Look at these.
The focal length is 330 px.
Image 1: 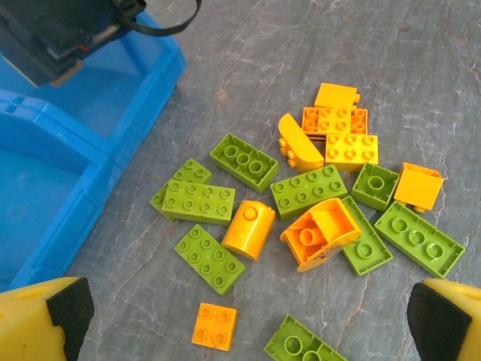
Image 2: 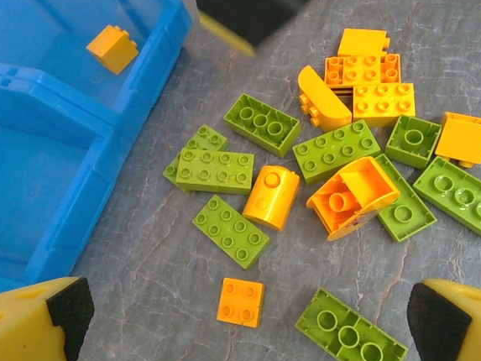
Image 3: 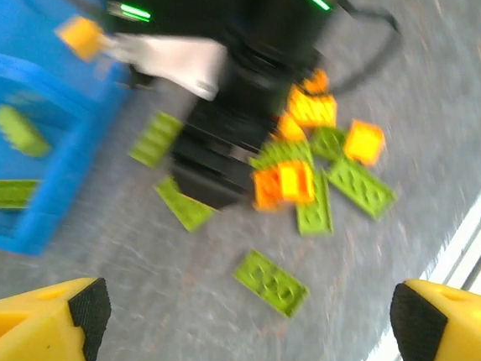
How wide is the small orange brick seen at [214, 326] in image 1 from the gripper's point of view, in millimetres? 34 mm
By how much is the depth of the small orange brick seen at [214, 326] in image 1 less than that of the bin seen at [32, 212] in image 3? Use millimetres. 43 mm
